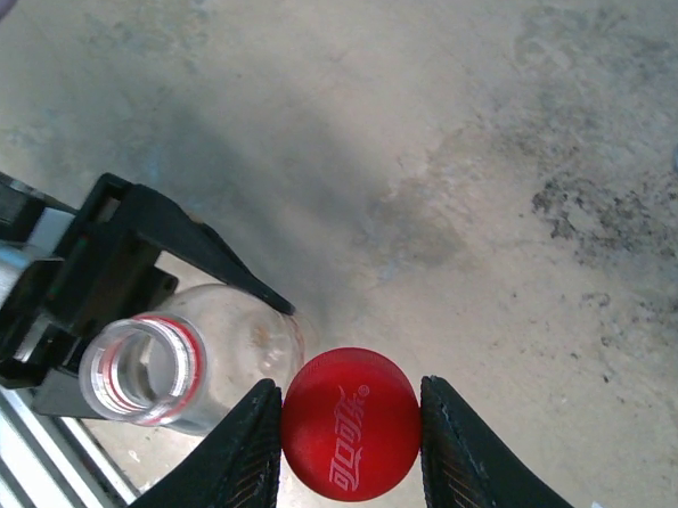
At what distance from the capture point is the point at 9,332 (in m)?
0.168

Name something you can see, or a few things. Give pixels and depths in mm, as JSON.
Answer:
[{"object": "red cap", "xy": [351, 423], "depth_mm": 93}]

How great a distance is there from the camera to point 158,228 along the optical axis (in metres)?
0.188

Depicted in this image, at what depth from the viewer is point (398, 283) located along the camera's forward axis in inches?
14.05

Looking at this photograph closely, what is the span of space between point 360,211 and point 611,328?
0.214m

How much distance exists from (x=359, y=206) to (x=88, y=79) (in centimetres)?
28.7

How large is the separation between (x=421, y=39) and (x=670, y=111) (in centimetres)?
21.8

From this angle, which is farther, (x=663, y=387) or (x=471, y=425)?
(x=663, y=387)

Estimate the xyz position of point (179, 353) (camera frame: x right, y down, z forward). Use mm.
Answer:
(-44, 28, 125)

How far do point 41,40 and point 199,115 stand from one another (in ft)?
0.613

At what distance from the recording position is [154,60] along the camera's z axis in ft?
1.365

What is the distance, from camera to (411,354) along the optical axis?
34.5 centimetres

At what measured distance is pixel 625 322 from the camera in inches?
13.21

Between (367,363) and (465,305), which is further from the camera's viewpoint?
(465,305)

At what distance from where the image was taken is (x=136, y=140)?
40.2 cm

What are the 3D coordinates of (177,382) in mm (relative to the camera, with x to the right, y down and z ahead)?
(-44, 35, 122)

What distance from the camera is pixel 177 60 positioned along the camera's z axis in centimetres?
41.4

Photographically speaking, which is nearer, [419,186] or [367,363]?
[367,363]
